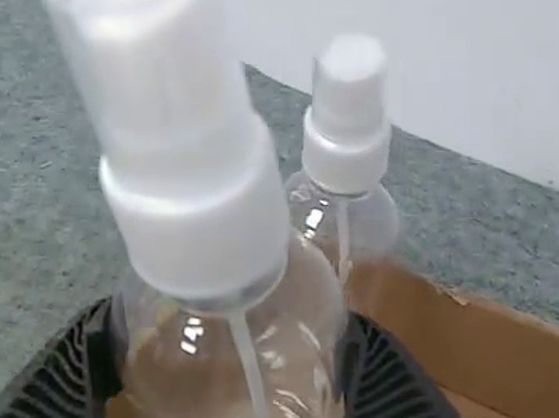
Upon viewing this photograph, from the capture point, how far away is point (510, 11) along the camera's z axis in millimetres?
383

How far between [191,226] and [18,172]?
269 mm

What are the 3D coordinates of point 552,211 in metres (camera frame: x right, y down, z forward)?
(0.171, 0.001, 0.402)

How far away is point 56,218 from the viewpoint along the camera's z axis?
0.304 metres

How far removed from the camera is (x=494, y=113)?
423 millimetres

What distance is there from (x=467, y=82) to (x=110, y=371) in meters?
0.361

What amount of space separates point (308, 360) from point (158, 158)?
0.051 meters

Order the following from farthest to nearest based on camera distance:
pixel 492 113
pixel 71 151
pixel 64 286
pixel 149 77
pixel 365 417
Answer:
pixel 492 113, pixel 71 151, pixel 64 286, pixel 365 417, pixel 149 77

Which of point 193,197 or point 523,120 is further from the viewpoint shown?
point 523,120

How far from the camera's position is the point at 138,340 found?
110 mm

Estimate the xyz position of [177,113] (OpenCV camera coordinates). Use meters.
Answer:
(-0.013, -0.012, 0.079)

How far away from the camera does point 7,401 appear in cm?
9.3

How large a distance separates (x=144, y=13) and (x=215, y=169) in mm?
23

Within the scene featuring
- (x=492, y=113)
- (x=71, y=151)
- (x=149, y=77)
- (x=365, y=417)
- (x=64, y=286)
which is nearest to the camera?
(x=149, y=77)

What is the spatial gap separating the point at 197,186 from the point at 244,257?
0.016 metres

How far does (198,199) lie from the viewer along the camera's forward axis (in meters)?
0.087

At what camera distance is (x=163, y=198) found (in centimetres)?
8.7

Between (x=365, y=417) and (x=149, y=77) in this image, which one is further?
(x=365, y=417)

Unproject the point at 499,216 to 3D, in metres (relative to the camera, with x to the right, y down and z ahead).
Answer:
(0.136, 0.005, 0.394)

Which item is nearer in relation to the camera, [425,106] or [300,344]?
[300,344]

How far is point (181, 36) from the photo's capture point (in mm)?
74

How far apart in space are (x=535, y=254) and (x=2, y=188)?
0.977 feet

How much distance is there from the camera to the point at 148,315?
0.356ft
